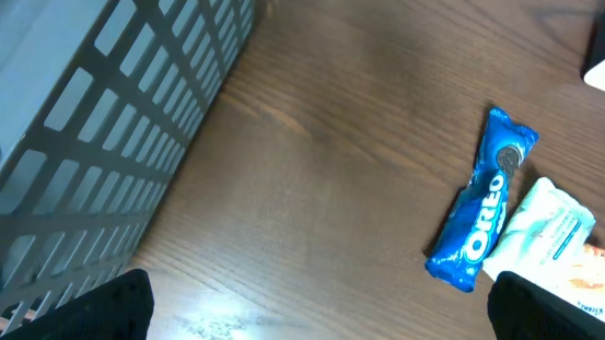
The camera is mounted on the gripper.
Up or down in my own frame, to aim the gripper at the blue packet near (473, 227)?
The gripper should go down.

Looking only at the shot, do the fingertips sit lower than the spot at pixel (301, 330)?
No.

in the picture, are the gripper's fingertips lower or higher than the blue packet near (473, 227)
The gripper's fingertips are lower in the picture.

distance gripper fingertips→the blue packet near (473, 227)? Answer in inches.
Close to 11.4 inches.

